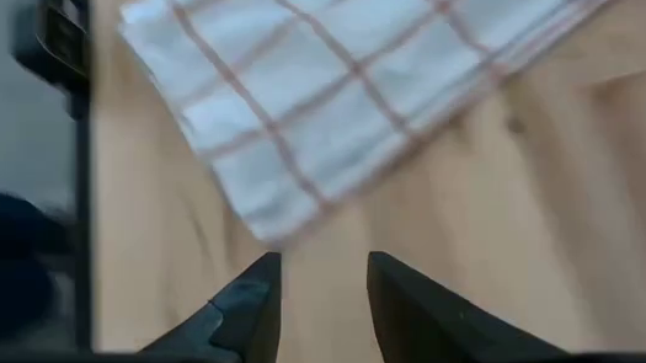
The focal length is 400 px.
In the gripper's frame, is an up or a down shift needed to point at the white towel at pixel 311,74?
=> up
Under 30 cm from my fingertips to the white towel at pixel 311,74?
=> yep
